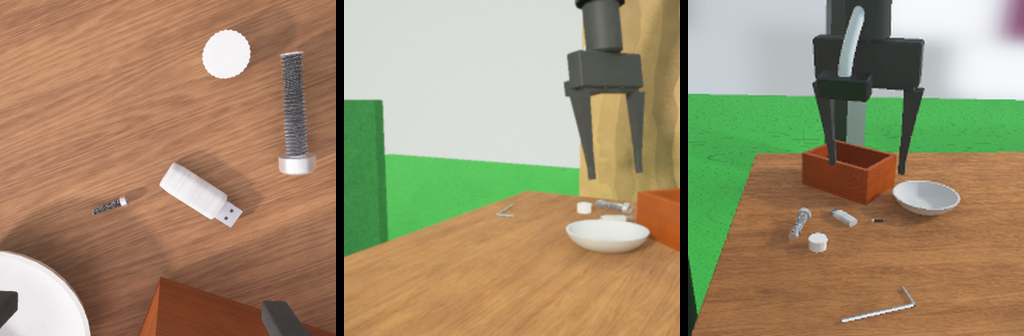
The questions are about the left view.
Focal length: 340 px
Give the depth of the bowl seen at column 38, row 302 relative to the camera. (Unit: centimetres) It's about 20.8cm away.
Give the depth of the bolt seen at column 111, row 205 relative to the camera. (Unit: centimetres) It's about 19.1cm away.
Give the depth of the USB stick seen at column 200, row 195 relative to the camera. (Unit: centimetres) It's about 18.3cm away.
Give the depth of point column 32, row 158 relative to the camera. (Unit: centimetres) It's about 19.1cm away.
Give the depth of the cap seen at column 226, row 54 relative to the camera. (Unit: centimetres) It's about 16.2cm away.
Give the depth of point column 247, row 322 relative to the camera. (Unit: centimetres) It's about 19.2cm away.
